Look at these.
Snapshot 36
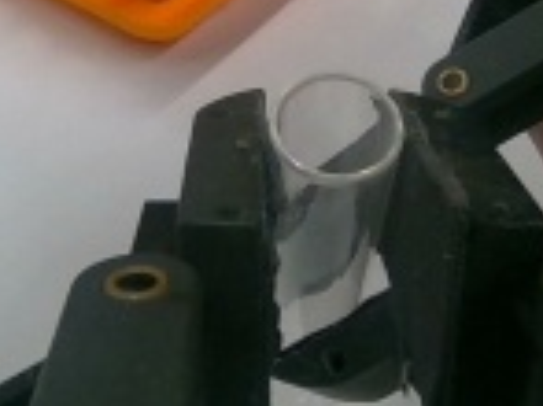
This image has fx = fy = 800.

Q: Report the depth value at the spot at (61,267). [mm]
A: Approximately 236 millimeters
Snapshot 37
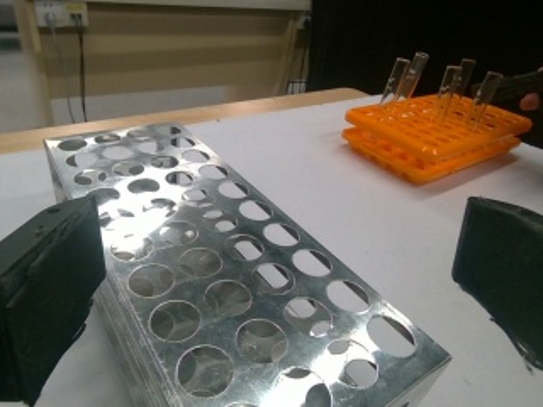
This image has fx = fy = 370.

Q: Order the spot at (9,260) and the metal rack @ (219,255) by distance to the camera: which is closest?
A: The spot at (9,260)
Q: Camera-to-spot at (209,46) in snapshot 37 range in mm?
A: Approximately 1618 millimeters
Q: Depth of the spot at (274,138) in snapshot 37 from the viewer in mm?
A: Approximately 473 millimeters
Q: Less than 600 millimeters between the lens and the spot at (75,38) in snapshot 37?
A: No
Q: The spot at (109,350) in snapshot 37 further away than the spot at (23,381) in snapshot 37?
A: Yes
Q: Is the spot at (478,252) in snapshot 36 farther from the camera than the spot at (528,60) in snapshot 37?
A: No
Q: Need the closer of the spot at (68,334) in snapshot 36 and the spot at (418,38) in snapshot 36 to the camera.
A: The spot at (68,334) in snapshot 36
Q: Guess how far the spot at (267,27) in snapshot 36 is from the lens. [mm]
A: Approximately 317 millimeters
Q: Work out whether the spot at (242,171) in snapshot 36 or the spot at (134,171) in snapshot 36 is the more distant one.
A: The spot at (134,171) in snapshot 36
